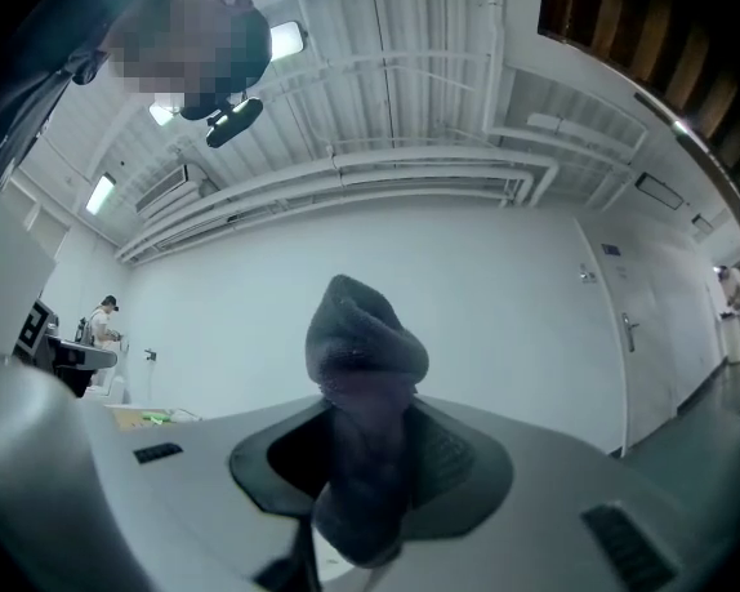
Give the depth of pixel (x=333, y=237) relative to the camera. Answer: 1562 millimetres from the camera.
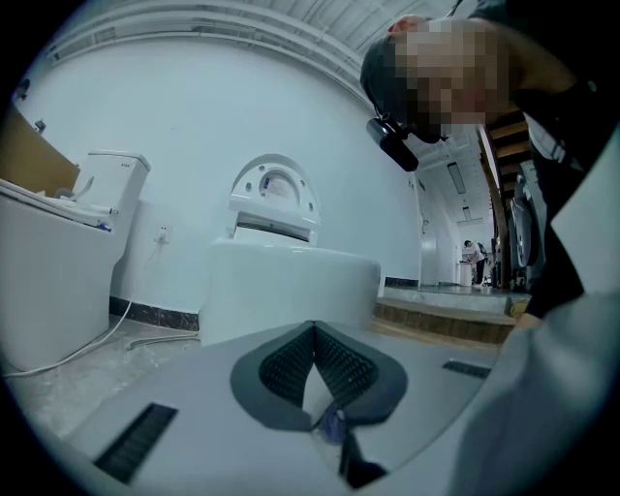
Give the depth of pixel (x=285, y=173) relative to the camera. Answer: 745 millimetres from the camera.
